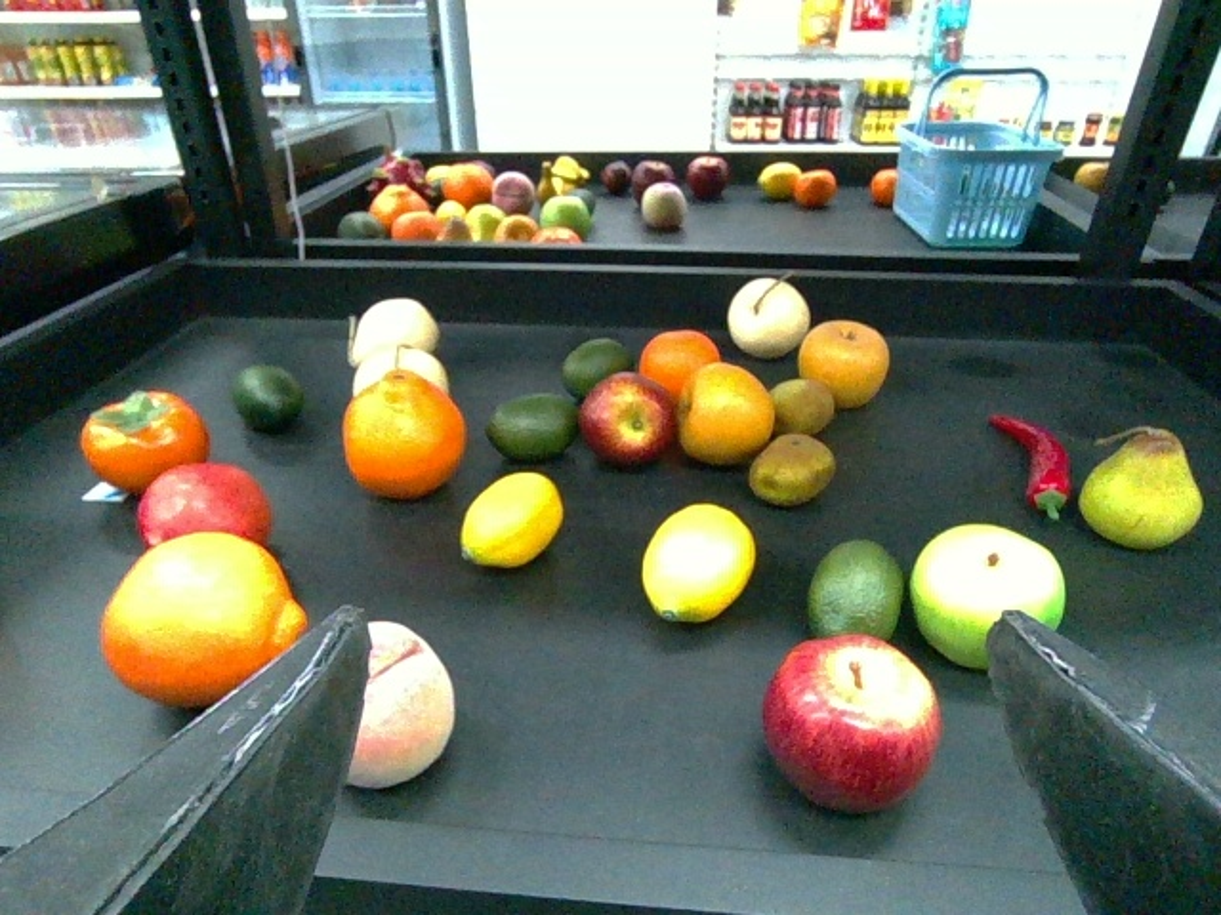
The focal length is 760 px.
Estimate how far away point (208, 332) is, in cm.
92.3
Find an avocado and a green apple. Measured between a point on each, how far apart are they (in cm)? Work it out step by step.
Avocado: at (857, 589), depth ≈ 45.8 cm
Green apple: at (987, 593), depth ≈ 43.2 cm
Difference across the image ≈ 6.7 cm
Depth difference = 45.8 - 43.2 = 2.6 cm
Straight-line distance = sqrt(difference across the image^2 + depth difference^2) = sqrt(6.7^2 + 2.6^2) = 7.2 cm
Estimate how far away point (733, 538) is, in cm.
50.3
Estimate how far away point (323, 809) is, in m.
0.086
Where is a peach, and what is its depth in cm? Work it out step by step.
Position in the image: (397, 704)
Edges: (395, 784), (417, 635)
Apparent size = sqrt((417 - 395)^2 + (784 - 635)^2) = 151 px
Actual size ≈ 7.2 cm
Distance from the camera = focal length * actual size / apparent size = 760 * 7.2 / 151 = 36.2 cm
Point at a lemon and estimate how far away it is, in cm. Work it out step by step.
Position in the image: (701, 561)
Edges: (653, 608), (741, 520)
Apparent size = sqrt((741 - 653)^2 + (608 - 520)^2) = 124 px
Actual size ≈ 8.7 cm
Distance from the camera = focal length * actual size / apparent size = 760 * 8.7 / 124 = 53.3 cm
